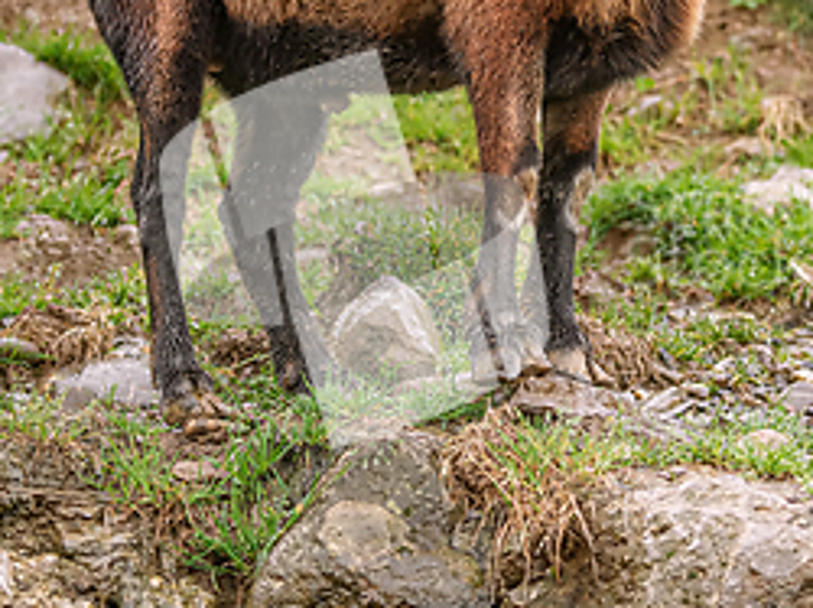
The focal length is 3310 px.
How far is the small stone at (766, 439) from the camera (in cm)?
1115.6
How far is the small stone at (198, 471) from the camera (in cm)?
1147.7
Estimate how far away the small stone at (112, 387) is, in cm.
1288.3
